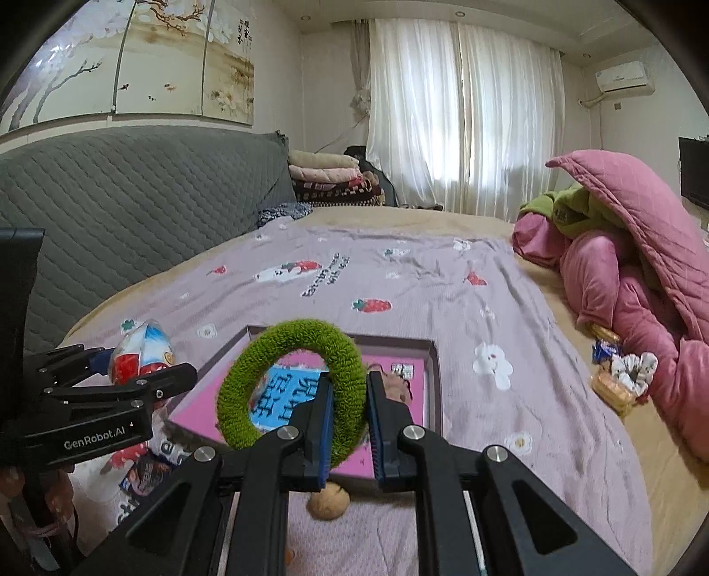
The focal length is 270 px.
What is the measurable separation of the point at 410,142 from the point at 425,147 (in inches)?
5.83

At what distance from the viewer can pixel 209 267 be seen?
0.738 metres

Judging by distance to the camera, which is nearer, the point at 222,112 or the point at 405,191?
the point at 222,112

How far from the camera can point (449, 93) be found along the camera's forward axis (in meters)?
1.945

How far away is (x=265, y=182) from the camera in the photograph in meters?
1.453

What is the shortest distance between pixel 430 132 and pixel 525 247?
209.8cm

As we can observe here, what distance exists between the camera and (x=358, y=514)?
0.622ft

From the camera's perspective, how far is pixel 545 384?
30.8 cm

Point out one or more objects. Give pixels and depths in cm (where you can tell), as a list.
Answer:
- brown round toy [328, 501]: 18.3 cm
- scrunchie [634, 370]
- box [434, 377]: 32.3 cm
- fuzzy green ring [293, 381]

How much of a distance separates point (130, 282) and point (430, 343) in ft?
2.865

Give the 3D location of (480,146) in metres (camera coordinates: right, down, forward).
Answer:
(1.286, -1.639, 2.142)

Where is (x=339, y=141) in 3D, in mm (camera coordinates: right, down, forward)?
(-130, -1761, 2444)

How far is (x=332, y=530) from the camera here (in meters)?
0.176

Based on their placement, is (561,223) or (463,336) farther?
(561,223)

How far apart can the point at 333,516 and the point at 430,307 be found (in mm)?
427

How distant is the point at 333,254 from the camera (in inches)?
31.42

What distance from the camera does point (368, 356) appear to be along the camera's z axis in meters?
0.396

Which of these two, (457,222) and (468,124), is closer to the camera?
(457,222)
